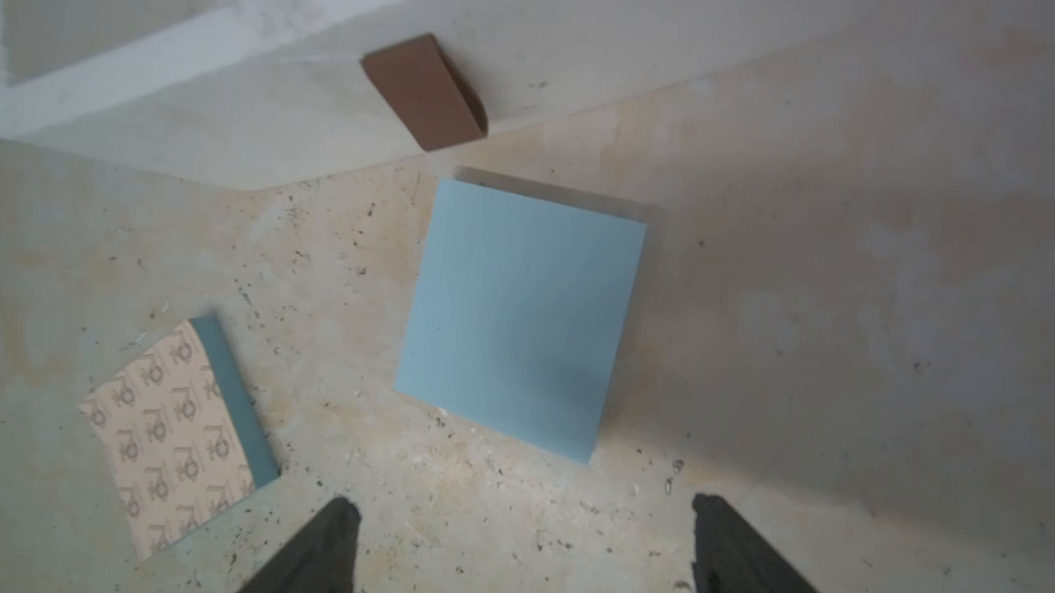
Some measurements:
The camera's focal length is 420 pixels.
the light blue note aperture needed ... 74 mm
